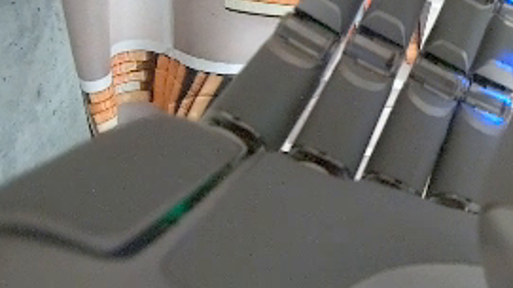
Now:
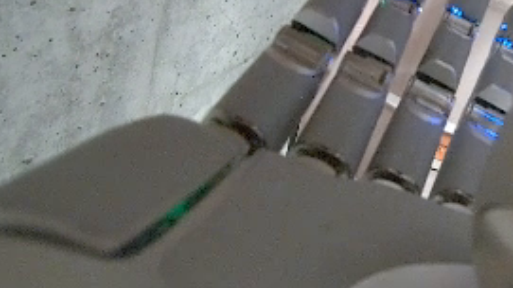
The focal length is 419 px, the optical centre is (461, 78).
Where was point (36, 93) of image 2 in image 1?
out of view
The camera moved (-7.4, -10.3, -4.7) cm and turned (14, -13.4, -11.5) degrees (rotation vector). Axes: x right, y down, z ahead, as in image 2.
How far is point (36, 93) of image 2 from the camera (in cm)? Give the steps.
Same point in image 1: out of view, so can't triangulate
Depth ≈ 36.8 cm
